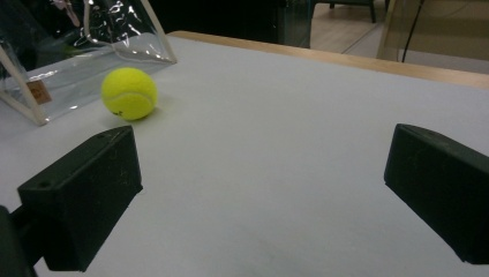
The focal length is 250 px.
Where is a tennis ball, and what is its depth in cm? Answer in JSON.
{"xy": [129, 91], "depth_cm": 29.6}
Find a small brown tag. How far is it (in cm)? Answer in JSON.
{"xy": [39, 92], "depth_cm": 33.6}
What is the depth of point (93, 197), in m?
0.062
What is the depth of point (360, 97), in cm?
32.7
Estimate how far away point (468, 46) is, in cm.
126.8
